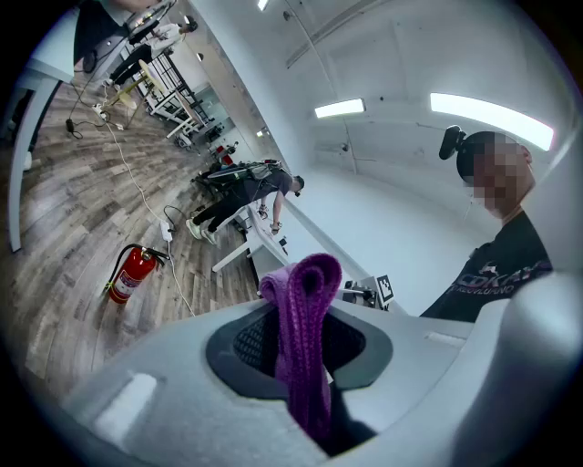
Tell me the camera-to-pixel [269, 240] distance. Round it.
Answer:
5 feet
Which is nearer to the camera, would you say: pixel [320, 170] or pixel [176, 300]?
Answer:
Pixel [176, 300]
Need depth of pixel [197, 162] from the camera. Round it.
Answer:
10 feet
